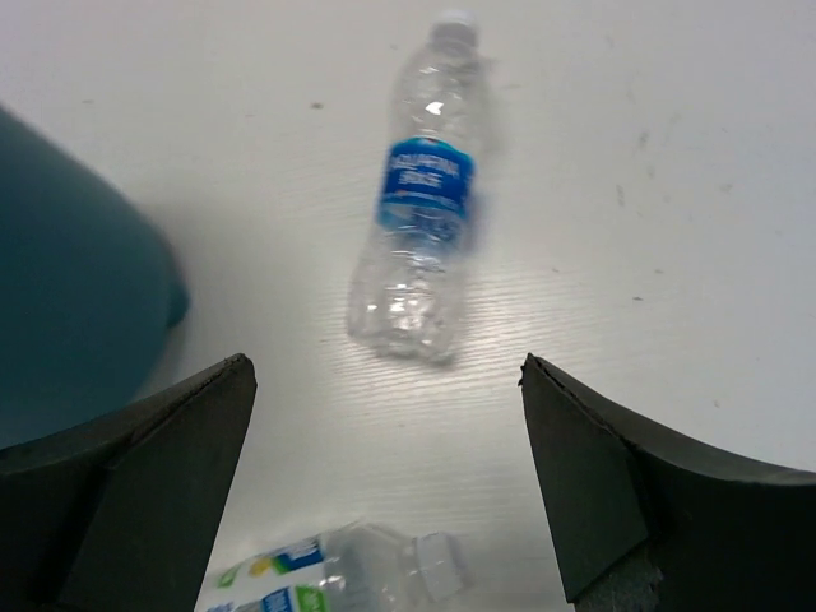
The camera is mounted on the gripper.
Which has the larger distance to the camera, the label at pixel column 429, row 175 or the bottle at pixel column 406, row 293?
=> It's the bottle.
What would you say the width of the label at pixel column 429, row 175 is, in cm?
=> Around 4.9 centimetres across.
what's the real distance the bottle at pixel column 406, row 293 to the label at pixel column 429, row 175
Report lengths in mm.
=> 83 millimetres or so.
